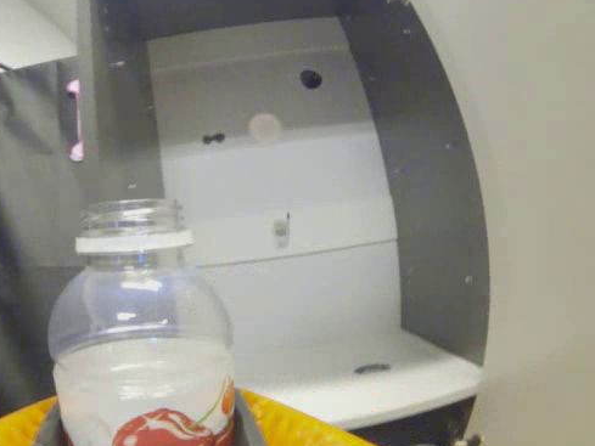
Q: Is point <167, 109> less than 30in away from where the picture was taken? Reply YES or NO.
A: YES.
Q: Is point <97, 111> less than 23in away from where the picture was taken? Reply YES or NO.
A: YES.
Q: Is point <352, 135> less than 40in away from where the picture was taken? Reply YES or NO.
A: YES.
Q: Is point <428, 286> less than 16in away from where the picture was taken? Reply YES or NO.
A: NO.
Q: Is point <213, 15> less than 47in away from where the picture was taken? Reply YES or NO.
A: YES.
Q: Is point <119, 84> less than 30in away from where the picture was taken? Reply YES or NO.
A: YES.
